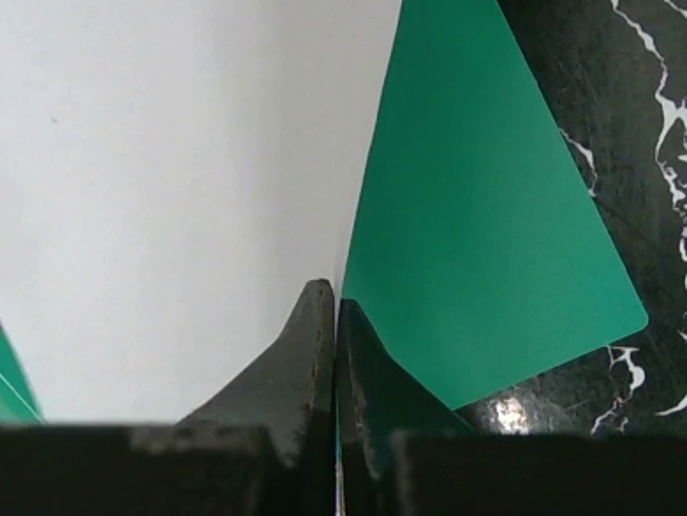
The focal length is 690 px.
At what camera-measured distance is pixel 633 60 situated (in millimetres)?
201

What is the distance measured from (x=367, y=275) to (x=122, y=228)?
8.7 cm

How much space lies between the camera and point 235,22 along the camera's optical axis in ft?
0.67

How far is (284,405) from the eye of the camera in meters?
0.08

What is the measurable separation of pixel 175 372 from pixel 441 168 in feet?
0.42

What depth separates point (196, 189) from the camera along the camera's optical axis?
0.753ft

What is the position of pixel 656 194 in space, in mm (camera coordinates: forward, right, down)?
(219, 100, -20)

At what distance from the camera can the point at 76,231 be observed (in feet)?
0.80

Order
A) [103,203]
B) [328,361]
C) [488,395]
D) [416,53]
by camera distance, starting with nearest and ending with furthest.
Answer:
[328,361]
[416,53]
[103,203]
[488,395]

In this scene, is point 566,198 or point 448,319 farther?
point 448,319

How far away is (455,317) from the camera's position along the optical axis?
249 millimetres

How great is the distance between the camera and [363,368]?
97mm

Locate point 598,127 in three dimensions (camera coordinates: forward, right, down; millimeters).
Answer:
(211, 79, -40)

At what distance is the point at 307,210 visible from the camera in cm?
23.0

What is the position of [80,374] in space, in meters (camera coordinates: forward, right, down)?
(0.273, -0.104, 0.046)

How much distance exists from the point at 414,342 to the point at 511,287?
41mm

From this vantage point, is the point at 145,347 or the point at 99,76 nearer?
the point at 99,76

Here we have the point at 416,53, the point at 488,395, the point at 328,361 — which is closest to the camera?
the point at 328,361

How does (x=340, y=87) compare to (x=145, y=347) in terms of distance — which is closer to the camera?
(x=340, y=87)

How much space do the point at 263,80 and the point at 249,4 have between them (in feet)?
0.07

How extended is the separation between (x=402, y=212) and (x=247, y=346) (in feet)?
0.25

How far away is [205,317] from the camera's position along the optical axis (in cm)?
25.4

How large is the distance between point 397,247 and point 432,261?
0.01 meters
